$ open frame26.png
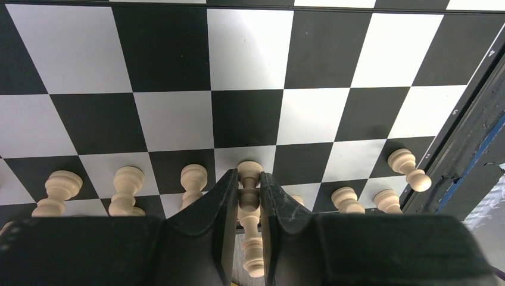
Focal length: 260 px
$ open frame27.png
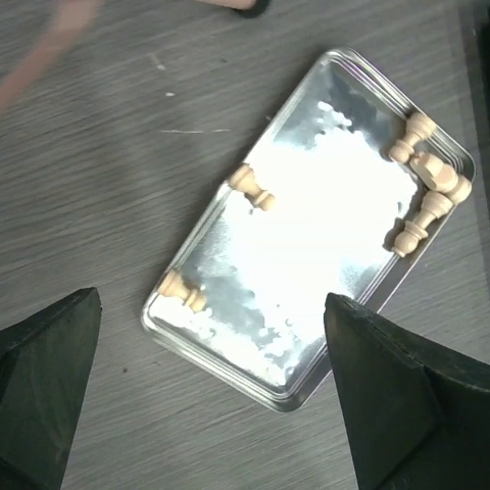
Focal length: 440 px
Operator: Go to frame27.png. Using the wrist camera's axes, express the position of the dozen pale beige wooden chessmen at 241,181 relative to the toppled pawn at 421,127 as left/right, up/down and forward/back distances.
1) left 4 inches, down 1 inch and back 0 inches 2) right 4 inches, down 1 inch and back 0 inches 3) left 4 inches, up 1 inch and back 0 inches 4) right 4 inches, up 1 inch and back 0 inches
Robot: 1
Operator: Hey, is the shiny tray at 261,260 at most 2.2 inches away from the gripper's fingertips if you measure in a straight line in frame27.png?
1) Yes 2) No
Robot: 2
